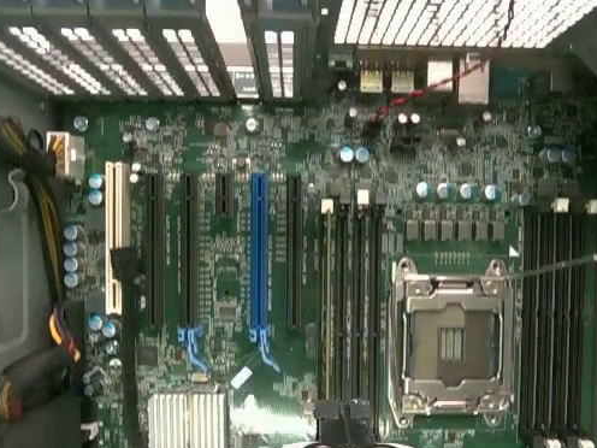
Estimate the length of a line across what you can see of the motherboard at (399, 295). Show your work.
True size ≈ 30.8 cm
Edge pixels: (85, 304), (593, 291)
Size in the image = √((593 - 85)² + (304 - 291)²) = 508 px
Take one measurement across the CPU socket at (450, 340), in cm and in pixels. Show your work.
True size ≈ 8.3 cm
Edge pixels: (450, 275), (450, 413)
Size in the image = 413 - 275 = 138 px
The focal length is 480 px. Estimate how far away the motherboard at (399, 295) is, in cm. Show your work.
Distance = focal length × true size / size in the image = 480 × 30.8 / 508 = 29.1 cm
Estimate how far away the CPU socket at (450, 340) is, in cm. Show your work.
Distance = focal length × true size / size in the image = 480 × 8.3 / 138 = 28.9 cm
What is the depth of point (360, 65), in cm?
26.3
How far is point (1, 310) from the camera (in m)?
0.232
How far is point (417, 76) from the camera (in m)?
0.271
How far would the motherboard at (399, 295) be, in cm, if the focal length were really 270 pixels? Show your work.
Distance = focal length × true size / size in the image = 270 × 30.8 / 508 = 16.4 cm
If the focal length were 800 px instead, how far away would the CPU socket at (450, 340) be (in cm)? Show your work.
Distance = focal length × true size / size in the image = 800 × 8.3 / 138 = 48.1 cm
